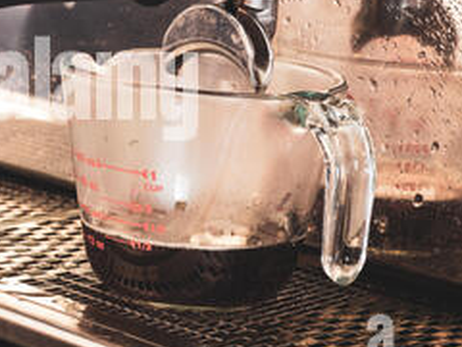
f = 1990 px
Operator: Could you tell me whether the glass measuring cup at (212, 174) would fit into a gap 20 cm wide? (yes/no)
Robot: yes
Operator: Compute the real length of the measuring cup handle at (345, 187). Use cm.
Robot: ~6.5 cm
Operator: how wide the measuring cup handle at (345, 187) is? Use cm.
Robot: ~1.7 cm
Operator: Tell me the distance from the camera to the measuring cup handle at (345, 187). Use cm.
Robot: ~70.6 cm
